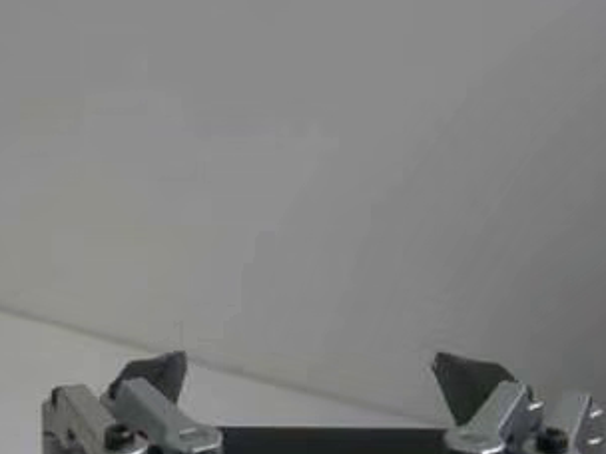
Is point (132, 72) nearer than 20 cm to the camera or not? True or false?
false
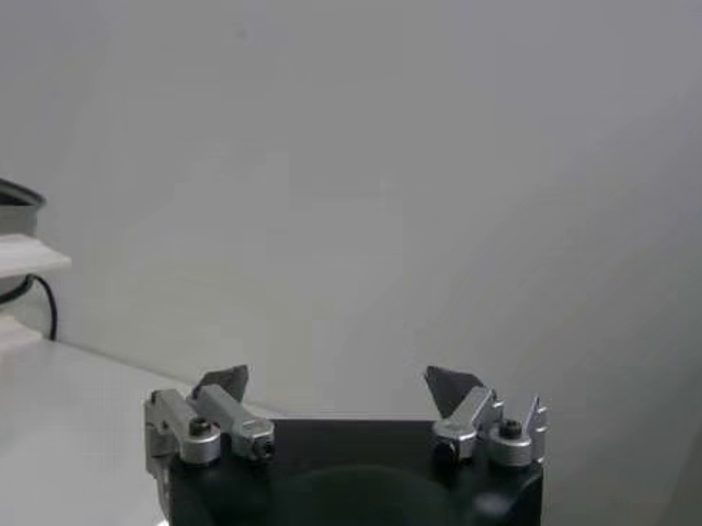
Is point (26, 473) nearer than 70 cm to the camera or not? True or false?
true
